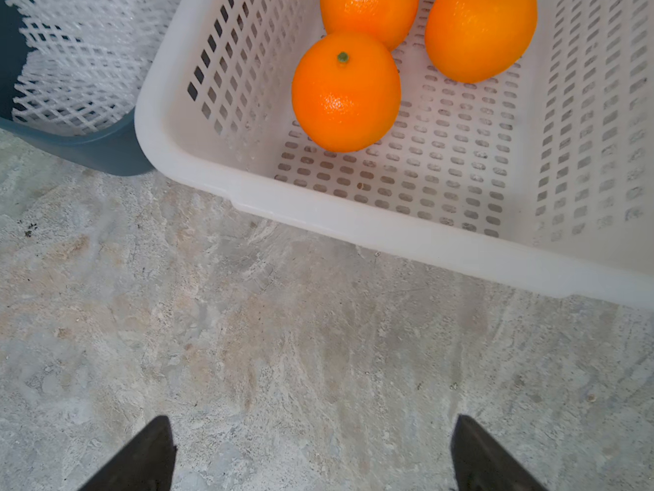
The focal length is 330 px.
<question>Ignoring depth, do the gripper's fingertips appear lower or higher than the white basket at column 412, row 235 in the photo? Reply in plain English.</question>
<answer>The gripper's fingertips are lower in the photo.</answer>
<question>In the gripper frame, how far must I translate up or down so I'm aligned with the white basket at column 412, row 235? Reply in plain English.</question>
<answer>Move 27 mm up.</answer>
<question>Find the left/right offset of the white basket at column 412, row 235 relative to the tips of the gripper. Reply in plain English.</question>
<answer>43 mm right, roughly.</answer>
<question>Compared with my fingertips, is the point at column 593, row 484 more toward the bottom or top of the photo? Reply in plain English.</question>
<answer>The point at column 593, row 484 is nearer the bottom of the photo than the fingertips.</answer>
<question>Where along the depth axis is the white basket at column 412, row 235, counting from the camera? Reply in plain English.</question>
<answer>140 mm.</answer>
